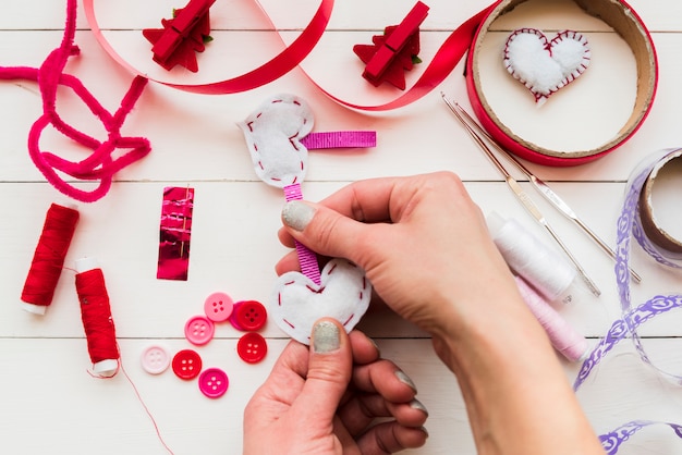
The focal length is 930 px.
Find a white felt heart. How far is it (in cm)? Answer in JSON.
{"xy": [319, 299], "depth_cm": 44.0}
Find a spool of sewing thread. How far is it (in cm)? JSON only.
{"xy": [97, 317], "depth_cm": 46.1}
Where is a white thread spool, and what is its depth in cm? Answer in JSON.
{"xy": [533, 259], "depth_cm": 45.4}
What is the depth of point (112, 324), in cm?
46.6
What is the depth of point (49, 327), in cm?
47.2
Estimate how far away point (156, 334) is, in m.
0.470
